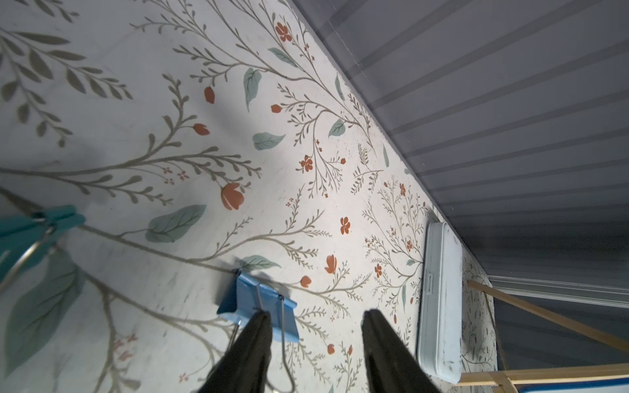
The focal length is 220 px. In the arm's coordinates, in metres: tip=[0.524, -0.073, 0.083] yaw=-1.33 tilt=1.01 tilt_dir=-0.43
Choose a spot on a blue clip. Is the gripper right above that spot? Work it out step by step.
Blue clip: at (250, 296)
Spot straight below the gripper: (254, 304)
Gap right in the image ≈ -0.002 m
Gap up in the image ≈ 0.004 m
Image right, in the arm's axes = (cos(yaw), sin(yaw)) = (cos(-1.33), sin(-1.33)) = (0.238, -0.971)
Image up, in the arm's axes = (-sin(yaw), cos(yaw)) = (0.971, 0.238)
Move = gap right × image right + gap up × image up = -0.002 × (0.238, -0.971) + 0.004 × (0.971, 0.238) = (0.003, 0.003) m
Target = tip + move = (0.524, -0.073) + (0.003, 0.003) = (0.527, -0.070) m
Distance to move = √(0.003² + 0.003²) = 0.004 m
Lined up (within 0.02 m)? 0.004 < 0.02, so yes
